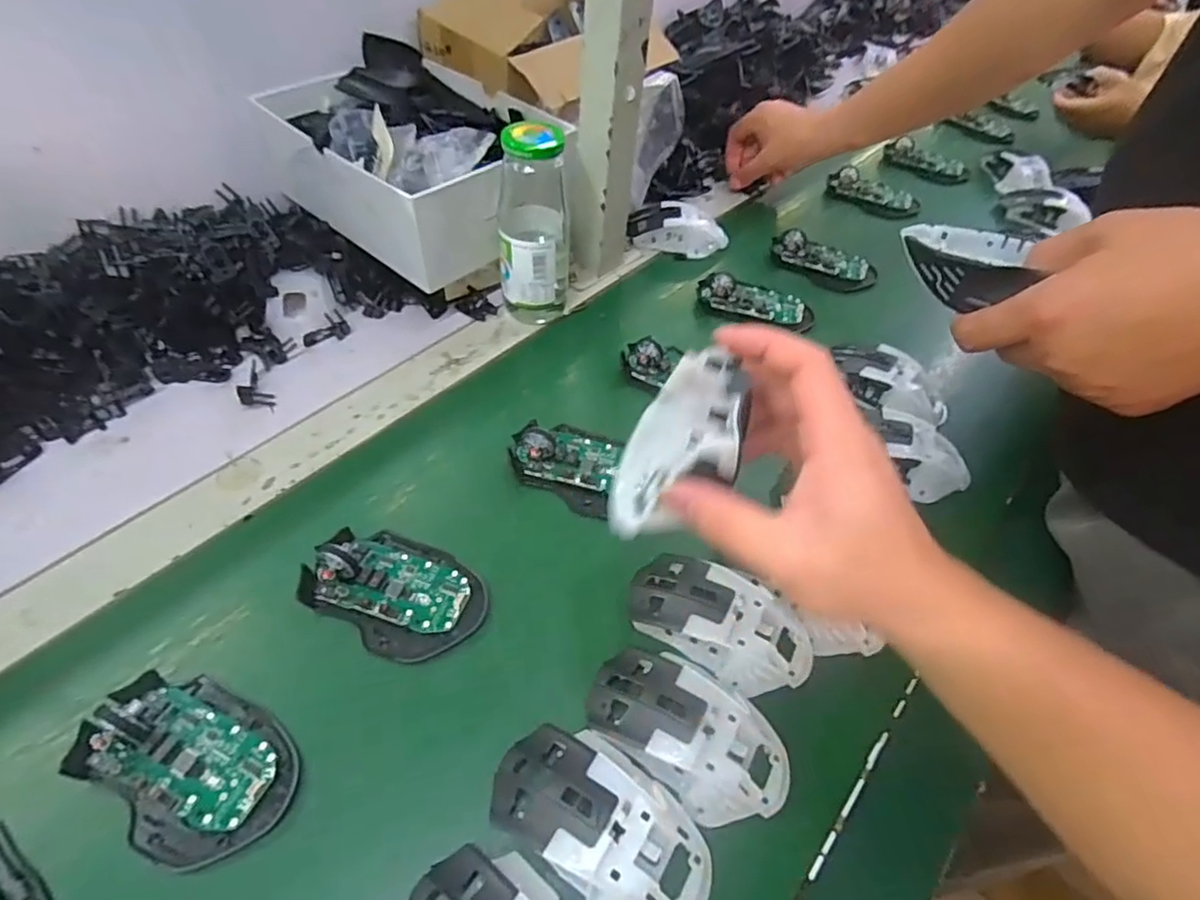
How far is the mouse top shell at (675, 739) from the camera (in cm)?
34.3
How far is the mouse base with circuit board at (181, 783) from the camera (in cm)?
32.6
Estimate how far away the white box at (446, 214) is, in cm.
59.5
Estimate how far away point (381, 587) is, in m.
0.385
